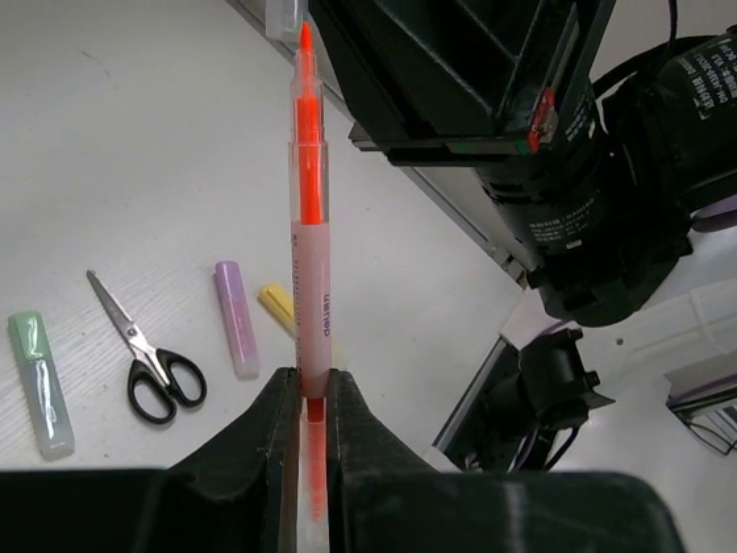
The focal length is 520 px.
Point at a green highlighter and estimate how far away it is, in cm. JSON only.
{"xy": [51, 424], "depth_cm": 38.4}
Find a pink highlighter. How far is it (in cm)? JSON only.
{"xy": [227, 273], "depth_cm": 50.4}
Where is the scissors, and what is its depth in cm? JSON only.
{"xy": [152, 369], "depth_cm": 44.2}
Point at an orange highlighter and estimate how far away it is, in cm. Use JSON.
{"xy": [309, 150], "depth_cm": 11.7}
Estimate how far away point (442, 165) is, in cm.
18.2
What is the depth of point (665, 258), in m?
0.259
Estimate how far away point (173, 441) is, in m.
0.425
